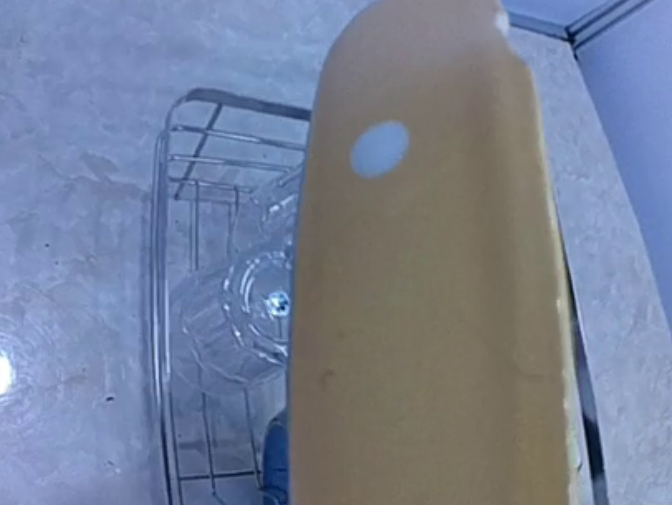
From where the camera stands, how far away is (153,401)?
1.179 feet

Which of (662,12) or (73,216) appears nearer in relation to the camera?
(73,216)

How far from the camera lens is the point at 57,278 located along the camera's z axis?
35.0cm

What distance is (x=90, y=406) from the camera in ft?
1.107

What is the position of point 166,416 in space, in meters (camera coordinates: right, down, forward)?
(-0.111, 0.105, 0.359)

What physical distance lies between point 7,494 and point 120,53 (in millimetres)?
320

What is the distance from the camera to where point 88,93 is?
1.300ft

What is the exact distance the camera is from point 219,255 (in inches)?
16.25

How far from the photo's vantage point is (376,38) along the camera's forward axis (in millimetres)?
96

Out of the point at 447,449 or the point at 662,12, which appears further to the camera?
the point at 662,12

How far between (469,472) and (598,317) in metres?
0.624

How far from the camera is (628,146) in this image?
2.607 ft

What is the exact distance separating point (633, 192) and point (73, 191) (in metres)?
0.754

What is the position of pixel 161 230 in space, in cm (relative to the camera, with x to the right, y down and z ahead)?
(-11.9, -1.4, 38.9)

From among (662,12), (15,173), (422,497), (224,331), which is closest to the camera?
(422,497)

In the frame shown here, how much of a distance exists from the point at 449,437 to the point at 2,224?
36.3 cm

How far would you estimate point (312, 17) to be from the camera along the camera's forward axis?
0.529 meters

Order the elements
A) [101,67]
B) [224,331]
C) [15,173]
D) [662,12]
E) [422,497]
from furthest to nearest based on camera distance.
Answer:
[662,12]
[101,67]
[15,173]
[224,331]
[422,497]

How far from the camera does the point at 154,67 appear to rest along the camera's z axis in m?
0.430

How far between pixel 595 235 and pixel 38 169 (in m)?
0.596

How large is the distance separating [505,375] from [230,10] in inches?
19.37

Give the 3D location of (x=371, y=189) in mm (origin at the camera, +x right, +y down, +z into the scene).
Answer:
(5, -9, 81)
